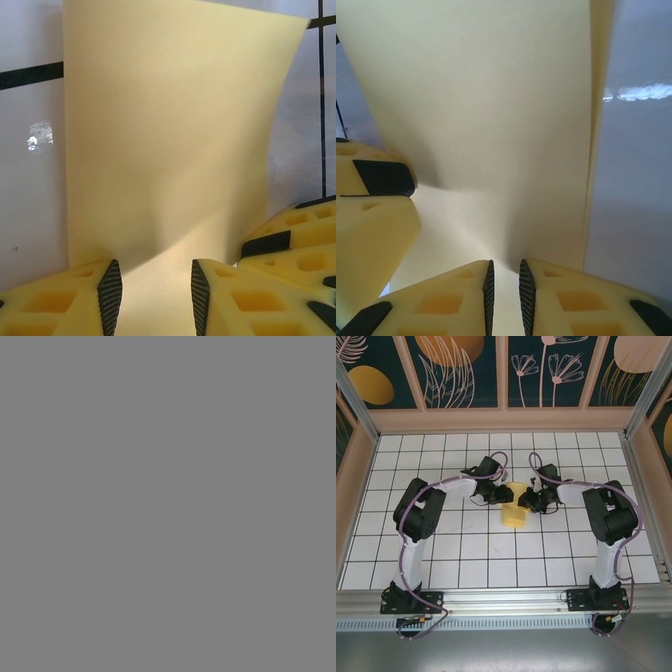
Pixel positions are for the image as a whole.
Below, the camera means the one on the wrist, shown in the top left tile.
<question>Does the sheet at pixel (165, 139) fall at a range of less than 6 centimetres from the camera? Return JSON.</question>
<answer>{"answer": false}</answer>
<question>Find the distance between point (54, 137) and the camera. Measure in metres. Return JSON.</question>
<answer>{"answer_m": 0.075}</answer>
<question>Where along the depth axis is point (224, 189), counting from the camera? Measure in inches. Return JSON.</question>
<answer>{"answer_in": 4.6}</answer>
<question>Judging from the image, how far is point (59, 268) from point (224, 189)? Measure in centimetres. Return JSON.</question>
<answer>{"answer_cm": 6.9}</answer>
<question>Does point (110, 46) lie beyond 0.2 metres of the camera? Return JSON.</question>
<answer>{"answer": false}</answer>
